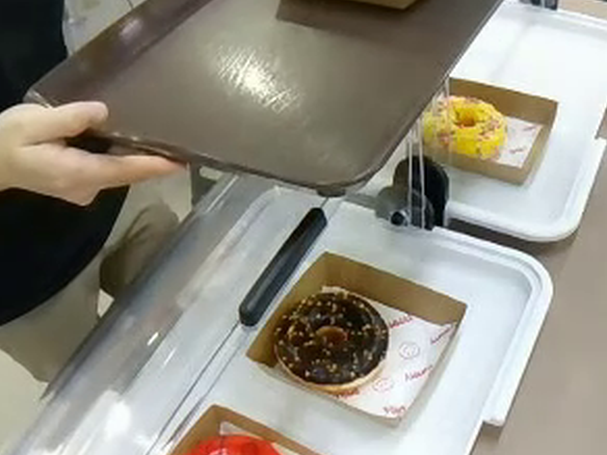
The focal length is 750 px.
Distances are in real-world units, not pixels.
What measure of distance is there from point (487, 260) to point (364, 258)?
0.367ft

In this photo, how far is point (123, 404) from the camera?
1.330 ft

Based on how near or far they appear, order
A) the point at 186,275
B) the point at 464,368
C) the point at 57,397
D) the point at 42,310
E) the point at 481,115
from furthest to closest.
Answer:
the point at 42,310
the point at 481,115
the point at 464,368
the point at 186,275
the point at 57,397

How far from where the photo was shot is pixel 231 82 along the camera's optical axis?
56.3cm

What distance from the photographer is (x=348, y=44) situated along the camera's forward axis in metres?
0.579

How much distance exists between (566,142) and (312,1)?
33.9 centimetres

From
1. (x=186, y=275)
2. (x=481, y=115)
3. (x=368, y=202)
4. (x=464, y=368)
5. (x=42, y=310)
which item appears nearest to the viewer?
(x=186, y=275)

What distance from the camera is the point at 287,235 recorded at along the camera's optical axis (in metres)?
0.453

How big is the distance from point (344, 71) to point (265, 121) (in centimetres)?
7.8

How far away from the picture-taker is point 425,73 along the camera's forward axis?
1.755 ft

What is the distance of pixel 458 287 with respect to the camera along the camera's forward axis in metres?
0.658

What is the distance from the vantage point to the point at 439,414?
567 mm

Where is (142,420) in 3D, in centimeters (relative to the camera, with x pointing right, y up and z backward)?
(-9.0, -10.2, -39.6)

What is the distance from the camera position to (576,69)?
90.0 cm

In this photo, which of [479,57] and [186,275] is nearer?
[186,275]

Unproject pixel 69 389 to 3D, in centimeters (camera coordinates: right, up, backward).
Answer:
(-14.3, -9.4, -43.4)

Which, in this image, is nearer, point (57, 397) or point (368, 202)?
point (57, 397)

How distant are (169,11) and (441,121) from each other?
312 mm

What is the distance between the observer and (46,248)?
2.700 ft

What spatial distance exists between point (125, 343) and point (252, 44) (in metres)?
0.274

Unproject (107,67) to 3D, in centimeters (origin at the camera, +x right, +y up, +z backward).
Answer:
(-16.3, 13.2, -60.1)

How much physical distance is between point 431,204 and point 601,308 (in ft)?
0.604

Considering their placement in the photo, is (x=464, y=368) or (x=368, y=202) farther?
(x=368, y=202)
